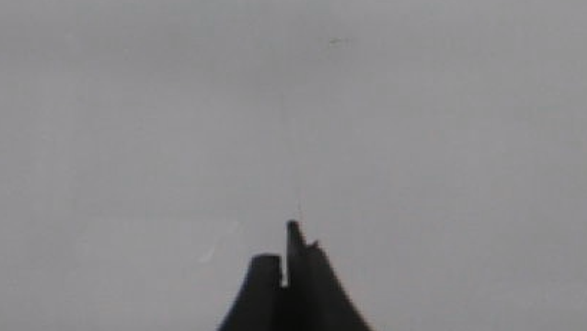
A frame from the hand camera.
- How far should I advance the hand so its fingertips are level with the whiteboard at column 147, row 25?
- 0.231 metres.
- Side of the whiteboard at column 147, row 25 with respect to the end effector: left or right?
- Left.
